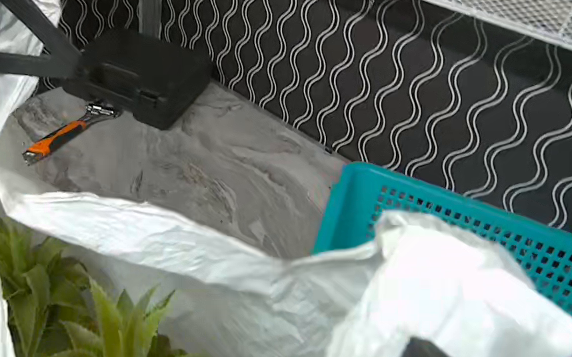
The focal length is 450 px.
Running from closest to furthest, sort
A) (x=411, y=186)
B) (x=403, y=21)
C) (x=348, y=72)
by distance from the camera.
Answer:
1. (x=411, y=186)
2. (x=403, y=21)
3. (x=348, y=72)

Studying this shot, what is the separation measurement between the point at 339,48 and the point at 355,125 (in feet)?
0.413

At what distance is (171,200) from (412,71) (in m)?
0.403

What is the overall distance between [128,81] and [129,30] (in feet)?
0.658

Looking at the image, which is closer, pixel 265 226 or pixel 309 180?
pixel 265 226

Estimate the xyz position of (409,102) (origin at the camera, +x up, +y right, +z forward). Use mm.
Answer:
(113, 181, 737)

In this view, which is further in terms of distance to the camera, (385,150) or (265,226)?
(385,150)

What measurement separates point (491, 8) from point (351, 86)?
28.5 centimetres

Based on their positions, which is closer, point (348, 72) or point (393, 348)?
point (393, 348)

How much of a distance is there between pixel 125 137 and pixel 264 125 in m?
0.255

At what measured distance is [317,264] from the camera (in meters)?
0.260

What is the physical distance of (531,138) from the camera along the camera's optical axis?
691mm

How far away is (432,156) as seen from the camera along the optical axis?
2.495ft

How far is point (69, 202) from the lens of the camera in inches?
9.53

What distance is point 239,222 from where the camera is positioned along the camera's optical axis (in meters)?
0.645

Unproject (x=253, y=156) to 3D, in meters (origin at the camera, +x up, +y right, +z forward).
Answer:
(0.037, -0.060, 0.759)

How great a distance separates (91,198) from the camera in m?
0.248

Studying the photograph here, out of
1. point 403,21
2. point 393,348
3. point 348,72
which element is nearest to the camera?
point 393,348

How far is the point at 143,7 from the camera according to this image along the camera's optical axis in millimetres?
935

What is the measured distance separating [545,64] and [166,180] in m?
0.526

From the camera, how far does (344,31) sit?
0.735 m

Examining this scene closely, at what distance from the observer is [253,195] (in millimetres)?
691

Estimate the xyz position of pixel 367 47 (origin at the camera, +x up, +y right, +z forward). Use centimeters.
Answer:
(19.5, 12.1, 72.9)
